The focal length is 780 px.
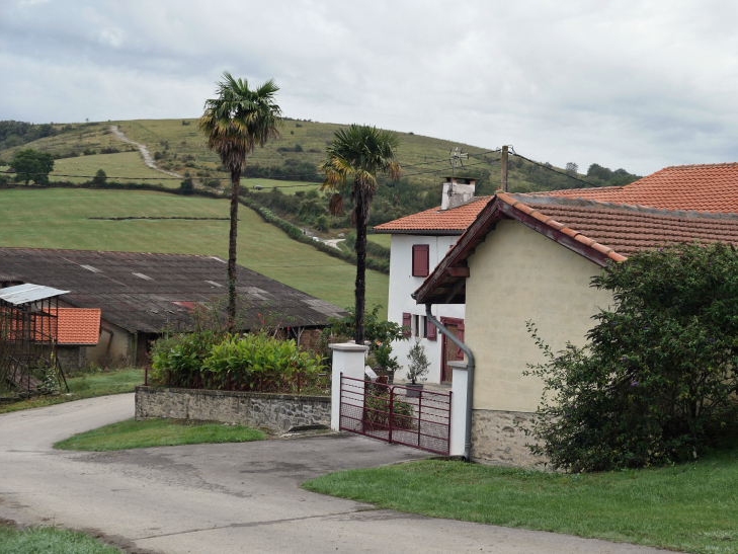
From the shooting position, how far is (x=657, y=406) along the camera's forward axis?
9.25 meters

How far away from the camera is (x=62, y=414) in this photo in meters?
24.7

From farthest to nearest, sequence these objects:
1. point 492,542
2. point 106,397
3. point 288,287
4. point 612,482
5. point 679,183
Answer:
point 288,287, point 106,397, point 679,183, point 612,482, point 492,542

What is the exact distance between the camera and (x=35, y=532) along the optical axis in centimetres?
802

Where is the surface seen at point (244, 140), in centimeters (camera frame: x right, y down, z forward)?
(-417, -458, 2625)

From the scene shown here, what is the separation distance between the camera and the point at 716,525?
6.96 meters

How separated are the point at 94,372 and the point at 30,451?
52.4ft

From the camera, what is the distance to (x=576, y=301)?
11.2 m

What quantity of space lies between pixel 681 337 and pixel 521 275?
3603 mm

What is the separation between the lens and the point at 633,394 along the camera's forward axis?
9229 mm

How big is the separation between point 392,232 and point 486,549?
2800 centimetres

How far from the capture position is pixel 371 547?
7.39 m

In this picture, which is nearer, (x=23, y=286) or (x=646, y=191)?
(x=646, y=191)

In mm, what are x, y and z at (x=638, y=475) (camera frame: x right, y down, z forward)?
(3132, 2308, 9119)

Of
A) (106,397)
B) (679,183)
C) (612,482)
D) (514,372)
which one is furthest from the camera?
(106,397)

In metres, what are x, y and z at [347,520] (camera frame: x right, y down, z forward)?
(-0.24, 2.71, 8.73)

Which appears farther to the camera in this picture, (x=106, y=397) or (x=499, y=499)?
(x=106, y=397)

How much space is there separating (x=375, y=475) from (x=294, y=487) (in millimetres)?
1201

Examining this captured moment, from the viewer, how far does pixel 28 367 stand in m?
29.4

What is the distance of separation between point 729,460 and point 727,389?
929mm

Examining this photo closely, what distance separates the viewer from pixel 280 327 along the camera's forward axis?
3584 centimetres

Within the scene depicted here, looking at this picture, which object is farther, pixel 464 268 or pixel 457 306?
pixel 457 306

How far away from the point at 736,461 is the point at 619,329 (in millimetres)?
1908
